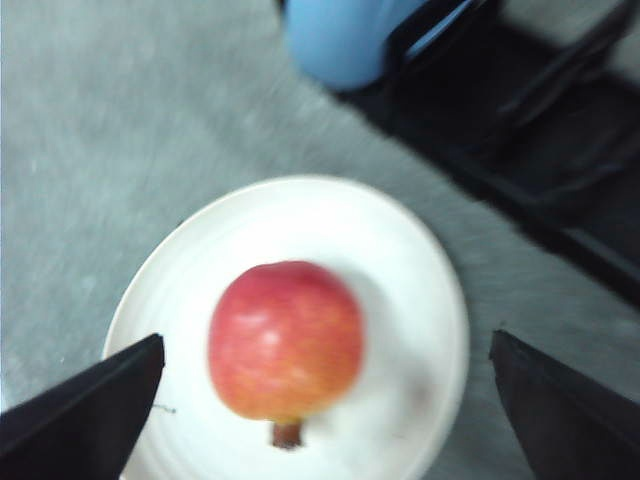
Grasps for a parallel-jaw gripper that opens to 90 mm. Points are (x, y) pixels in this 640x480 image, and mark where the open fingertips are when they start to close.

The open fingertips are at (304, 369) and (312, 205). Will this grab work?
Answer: No

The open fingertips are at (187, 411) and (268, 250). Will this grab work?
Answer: No

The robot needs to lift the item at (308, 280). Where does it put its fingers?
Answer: [[225, 420], [341, 268]]

